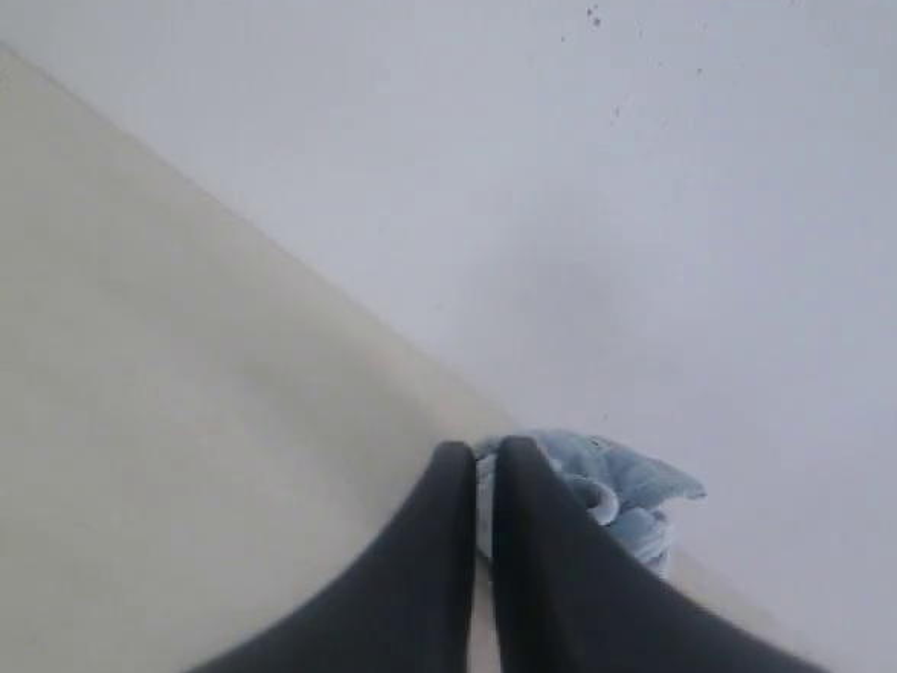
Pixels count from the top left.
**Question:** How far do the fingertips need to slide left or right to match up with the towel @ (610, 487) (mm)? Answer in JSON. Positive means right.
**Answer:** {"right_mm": 91}

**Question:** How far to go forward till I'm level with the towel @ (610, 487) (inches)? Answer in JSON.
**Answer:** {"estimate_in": 15}

